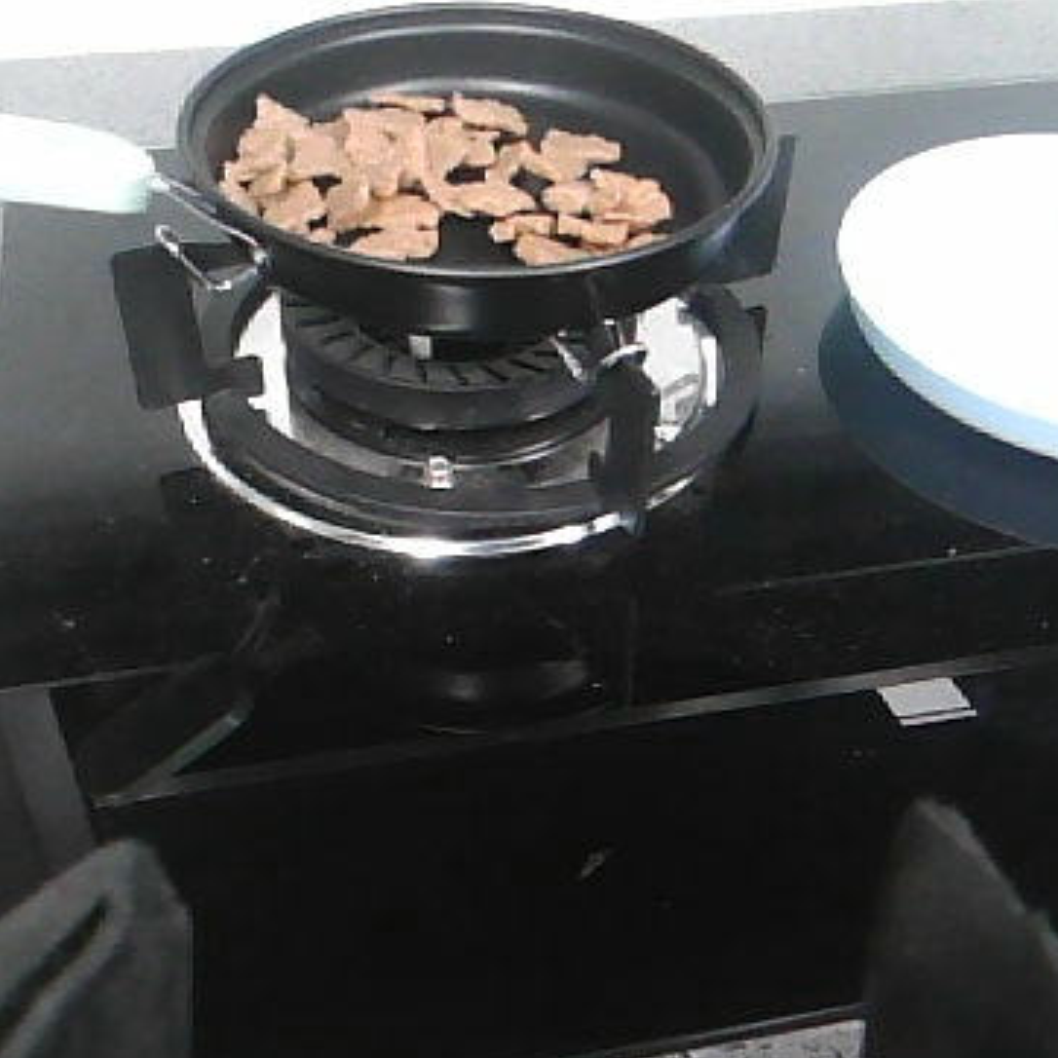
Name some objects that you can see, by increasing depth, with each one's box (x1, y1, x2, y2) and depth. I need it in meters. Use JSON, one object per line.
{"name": "brown meat piece", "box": [511, 231, 590, 266], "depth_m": 0.391}
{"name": "brown meat piece", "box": [555, 216, 631, 248], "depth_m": 0.392}
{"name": "brown meat piece", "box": [351, 225, 438, 260], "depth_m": 0.396}
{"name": "brown meat piece", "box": [324, 175, 371, 234], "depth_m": 0.403}
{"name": "brown meat piece", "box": [359, 193, 441, 231], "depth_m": 0.406}
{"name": "brown meat piece", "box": [450, 178, 538, 219], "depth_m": 0.407}
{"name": "brown meat piece", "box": [260, 181, 324, 231], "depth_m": 0.408}
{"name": "brown meat piece", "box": [541, 181, 596, 216], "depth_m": 0.408}
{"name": "brown meat piece", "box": [587, 170, 672, 228], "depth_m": 0.410}
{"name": "brown meat piece", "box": [228, 126, 292, 181], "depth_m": 0.419}
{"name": "brown meat piece", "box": [289, 129, 342, 181], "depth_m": 0.423}
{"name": "brown meat piece", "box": [254, 94, 310, 134], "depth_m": 0.428}
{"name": "brown meat piece", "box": [541, 129, 623, 167], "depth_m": 0.437}
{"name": "brown meat piece", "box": [450, 94, 529, 137], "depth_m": 0.440}

